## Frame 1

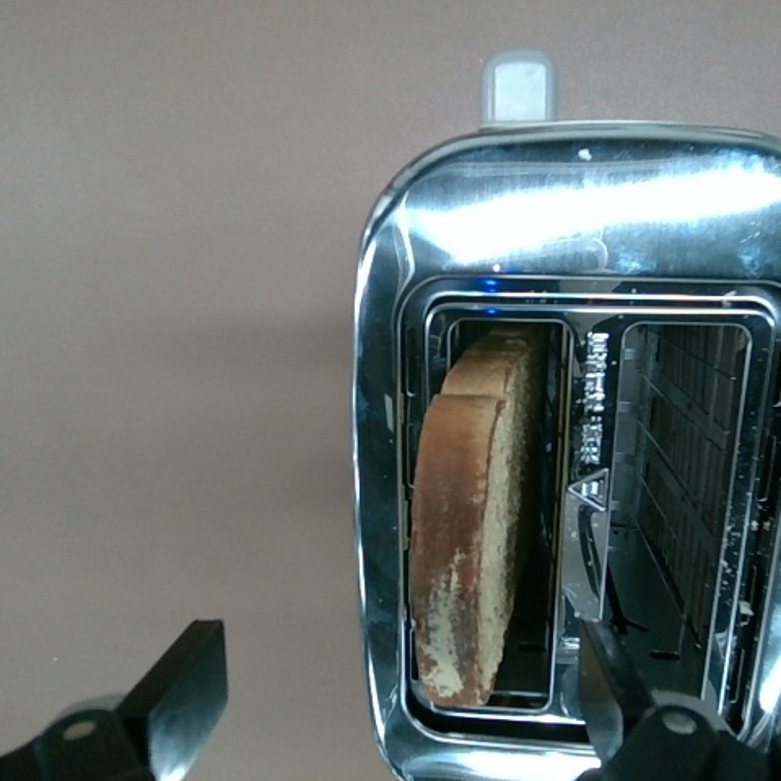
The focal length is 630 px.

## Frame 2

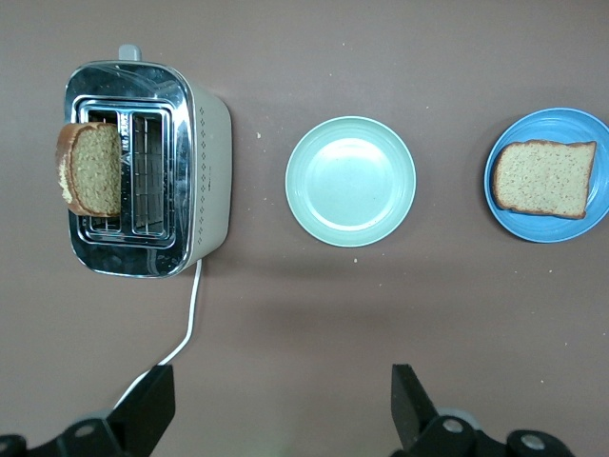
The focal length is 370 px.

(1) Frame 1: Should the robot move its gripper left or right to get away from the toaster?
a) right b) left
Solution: b)
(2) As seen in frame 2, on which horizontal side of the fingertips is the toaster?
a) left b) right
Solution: a)
